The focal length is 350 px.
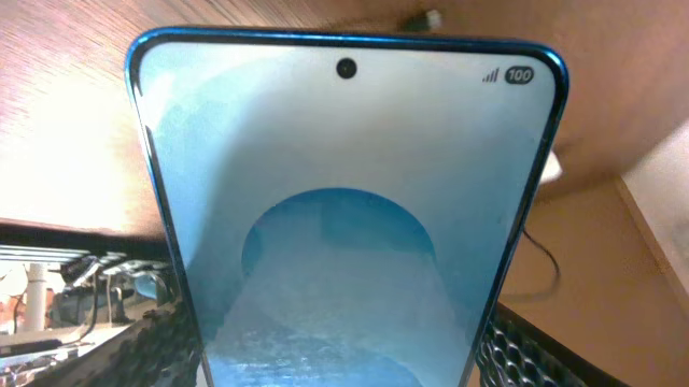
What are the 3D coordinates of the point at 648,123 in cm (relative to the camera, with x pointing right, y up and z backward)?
(41.1, 9.6, -46.8)

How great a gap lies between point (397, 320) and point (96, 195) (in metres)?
0.345

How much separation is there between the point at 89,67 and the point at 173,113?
6.98 inches

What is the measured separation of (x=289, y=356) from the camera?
0.091 m

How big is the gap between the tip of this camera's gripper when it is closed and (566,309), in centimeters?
84.6

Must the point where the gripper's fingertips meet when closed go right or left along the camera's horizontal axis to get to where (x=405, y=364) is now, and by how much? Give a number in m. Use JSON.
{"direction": "right", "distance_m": 0.017}

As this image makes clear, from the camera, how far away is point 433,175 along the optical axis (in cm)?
6.7

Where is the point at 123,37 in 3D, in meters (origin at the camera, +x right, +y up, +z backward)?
(-0.113, 0.080, -0.177)

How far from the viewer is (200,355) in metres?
0.092

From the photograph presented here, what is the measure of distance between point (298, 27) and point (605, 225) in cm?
85.4

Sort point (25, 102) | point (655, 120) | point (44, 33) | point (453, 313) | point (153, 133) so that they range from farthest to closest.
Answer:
point (655, 120) → point (25, 102) → point (44, 33) → point (453, 313) → point (153, 133)

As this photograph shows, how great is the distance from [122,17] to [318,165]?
164 millimetres

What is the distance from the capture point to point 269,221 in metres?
0.071

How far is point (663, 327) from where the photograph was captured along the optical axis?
68.4 cm

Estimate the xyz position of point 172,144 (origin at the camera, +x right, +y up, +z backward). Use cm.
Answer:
(-3.2, 0.9, -6.4)

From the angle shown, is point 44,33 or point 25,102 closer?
point 44,33

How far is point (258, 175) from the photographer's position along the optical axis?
6.7cm

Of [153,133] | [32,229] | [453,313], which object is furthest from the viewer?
[32,229]

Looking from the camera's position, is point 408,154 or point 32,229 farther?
point 32,229

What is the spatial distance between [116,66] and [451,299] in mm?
212

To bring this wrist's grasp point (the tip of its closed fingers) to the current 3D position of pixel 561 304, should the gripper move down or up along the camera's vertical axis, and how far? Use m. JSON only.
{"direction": "down", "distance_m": 0.210}

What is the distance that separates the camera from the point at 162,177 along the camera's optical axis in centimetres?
6.7

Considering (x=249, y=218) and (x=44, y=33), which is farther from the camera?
(x=44, y=33)

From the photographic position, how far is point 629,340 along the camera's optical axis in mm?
699

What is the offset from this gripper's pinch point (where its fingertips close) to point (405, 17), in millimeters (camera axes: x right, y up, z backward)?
(36, 138, -110)

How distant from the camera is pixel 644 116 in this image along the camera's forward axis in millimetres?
443
